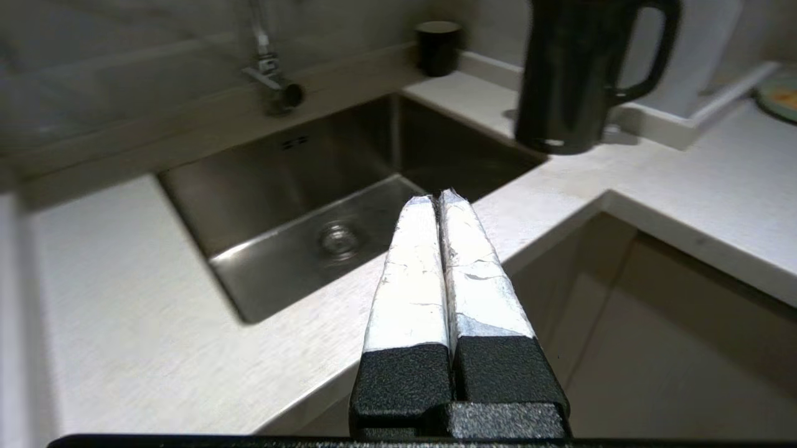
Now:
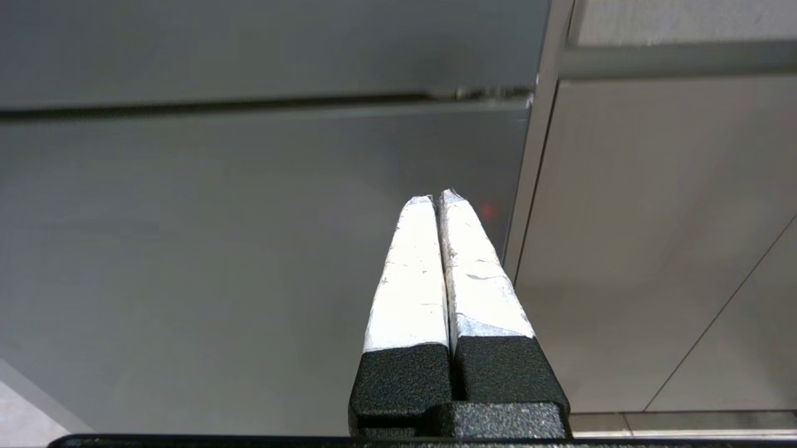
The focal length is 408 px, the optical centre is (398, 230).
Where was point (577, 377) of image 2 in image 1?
out of view
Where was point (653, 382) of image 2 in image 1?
out of view
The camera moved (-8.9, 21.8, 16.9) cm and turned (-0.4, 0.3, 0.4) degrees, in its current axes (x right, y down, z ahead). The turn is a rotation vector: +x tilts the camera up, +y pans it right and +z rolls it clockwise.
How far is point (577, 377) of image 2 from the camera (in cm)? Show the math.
In image 1: out of view, so can't triangulate
Depth ≈ 69.2 cm
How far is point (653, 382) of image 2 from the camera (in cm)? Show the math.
In image 1: out of view, so can't triangulate
Depth ≈ 72.1 cm
